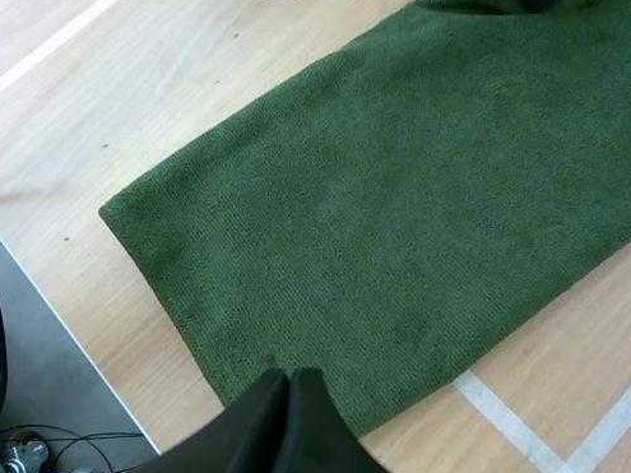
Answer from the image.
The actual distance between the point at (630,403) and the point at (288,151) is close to 23.3 centimetres.
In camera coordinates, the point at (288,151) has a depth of 30.4 centimetres.
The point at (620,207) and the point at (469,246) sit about 8.5 centimetres from each other.
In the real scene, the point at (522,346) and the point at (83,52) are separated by 36.2 centimetres, point to point.
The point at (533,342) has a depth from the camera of 25.5 centimetres.
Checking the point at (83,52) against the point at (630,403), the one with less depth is the point at (630,403).
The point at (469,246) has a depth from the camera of 26.5 centimetres.
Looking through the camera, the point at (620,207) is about 25.9 centimetres away.
